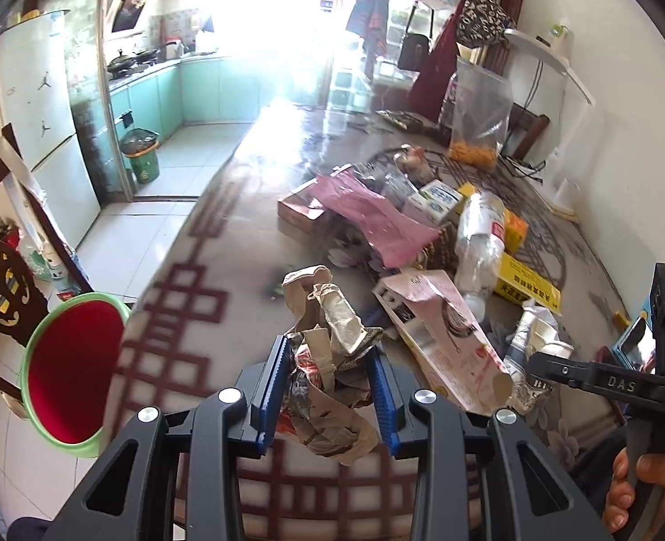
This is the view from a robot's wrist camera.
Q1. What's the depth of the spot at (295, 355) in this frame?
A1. ~4.5 inches

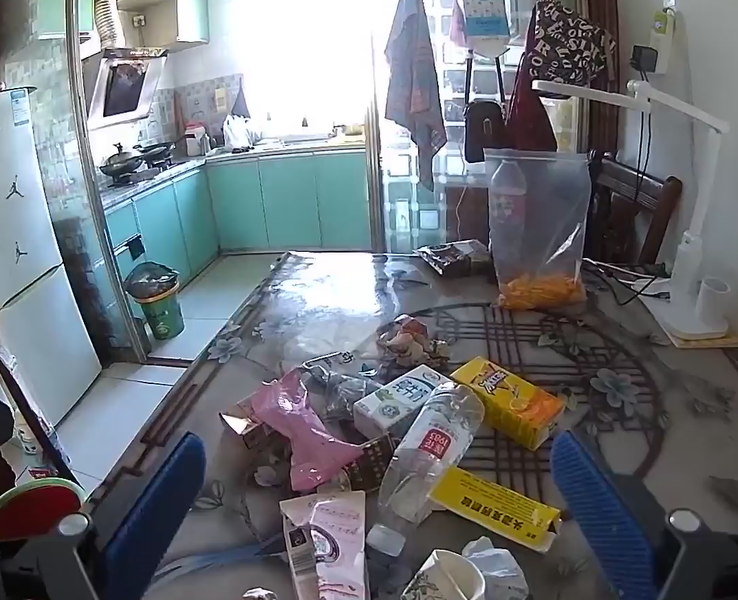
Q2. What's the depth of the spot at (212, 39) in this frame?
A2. ~111.1 inches

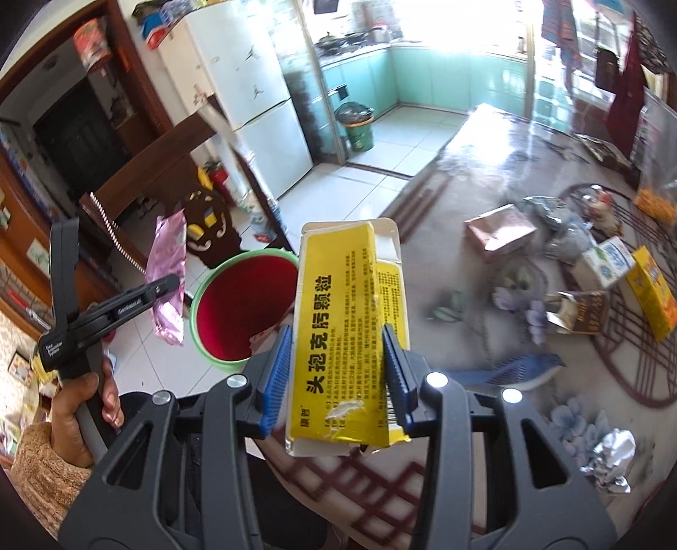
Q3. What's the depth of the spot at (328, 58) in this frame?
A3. ~65.4 inches

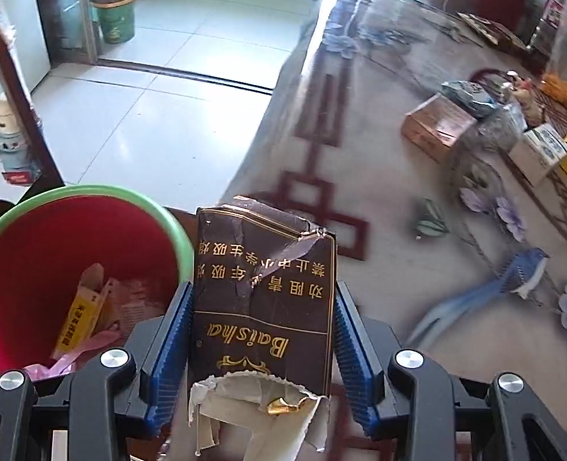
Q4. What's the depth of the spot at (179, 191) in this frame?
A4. ~45.6 inches

